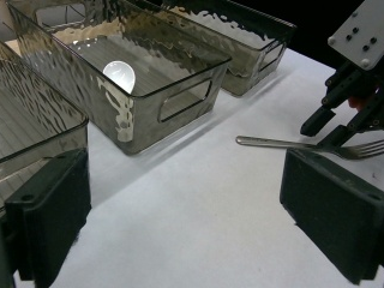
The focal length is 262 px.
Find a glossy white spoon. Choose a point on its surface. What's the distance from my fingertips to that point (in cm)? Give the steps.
Where the fingertips would meet: pixel (188, 161), depth ≈ 11.4 cm
Glossy white spoon: pixel (118, 74), depth ≈ 34.7 cm
Ahead = object depth - fingertip depth = 34.7 - 11.4 = 23.3 cm
Right of the fingertips ≈ -7.3 cm
Down from the fingertips ≈ -10.0 cm
Distance = √(ahead² + right² + down²) = √(23.3² + (-7.3)² + (-10.0)²) = 26.4 cm
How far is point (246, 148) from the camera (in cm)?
31.2
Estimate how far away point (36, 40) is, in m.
0.316
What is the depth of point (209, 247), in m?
0.218
